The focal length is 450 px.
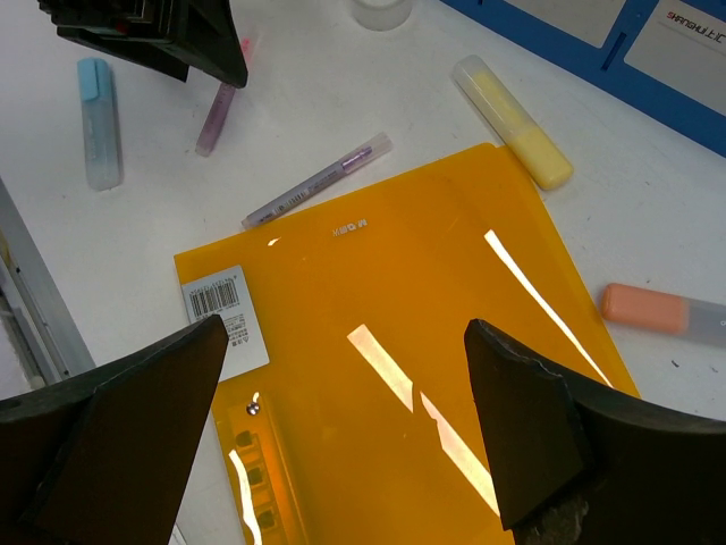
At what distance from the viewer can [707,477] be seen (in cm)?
5.1

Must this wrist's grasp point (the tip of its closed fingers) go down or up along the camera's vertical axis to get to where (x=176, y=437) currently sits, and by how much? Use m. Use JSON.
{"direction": "down", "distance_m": 0.024}

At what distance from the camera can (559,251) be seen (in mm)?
287

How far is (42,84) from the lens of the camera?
37.7 cm

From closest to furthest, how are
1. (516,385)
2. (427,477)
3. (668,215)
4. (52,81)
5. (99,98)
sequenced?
(516,385)
(427,477)
(668,215)
(99,98)
(52,81)

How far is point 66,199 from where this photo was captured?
0.343m

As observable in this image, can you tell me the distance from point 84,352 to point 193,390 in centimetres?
24.0

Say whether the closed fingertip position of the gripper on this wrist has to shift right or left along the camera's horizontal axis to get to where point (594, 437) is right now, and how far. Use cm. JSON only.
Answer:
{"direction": "right", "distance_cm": 4.3}

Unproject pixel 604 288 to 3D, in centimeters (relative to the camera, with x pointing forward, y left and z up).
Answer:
(27.9, -15.2, -0.6)

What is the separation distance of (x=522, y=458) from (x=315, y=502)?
19.3 centimetres

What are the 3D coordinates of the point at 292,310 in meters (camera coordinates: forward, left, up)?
(0.292, 0.047, -0.021)

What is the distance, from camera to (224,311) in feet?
0.950

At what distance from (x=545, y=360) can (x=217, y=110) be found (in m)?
0.320

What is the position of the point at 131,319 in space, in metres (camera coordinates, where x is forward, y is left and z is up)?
(0.309, 0.162, -0.028)

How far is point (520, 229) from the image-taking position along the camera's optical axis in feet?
0.964

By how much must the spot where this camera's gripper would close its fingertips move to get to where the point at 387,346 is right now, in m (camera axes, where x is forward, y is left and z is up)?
(0.131, -0.021, -0.026)

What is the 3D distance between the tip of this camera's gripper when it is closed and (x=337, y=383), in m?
0.136

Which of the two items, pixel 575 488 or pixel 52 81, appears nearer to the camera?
pixel 575 488

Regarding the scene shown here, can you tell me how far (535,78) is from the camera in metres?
0.326

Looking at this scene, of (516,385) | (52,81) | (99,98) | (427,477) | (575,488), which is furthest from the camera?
(52,81)

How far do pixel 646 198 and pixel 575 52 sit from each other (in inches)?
4.43

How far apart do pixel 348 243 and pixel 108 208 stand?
0.190m

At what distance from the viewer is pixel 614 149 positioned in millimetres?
304

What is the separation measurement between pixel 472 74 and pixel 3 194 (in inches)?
15.04

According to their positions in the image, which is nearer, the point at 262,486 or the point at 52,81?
the point at 262,486

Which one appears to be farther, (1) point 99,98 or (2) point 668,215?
(1) point 99,98

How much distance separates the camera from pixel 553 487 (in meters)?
0.084
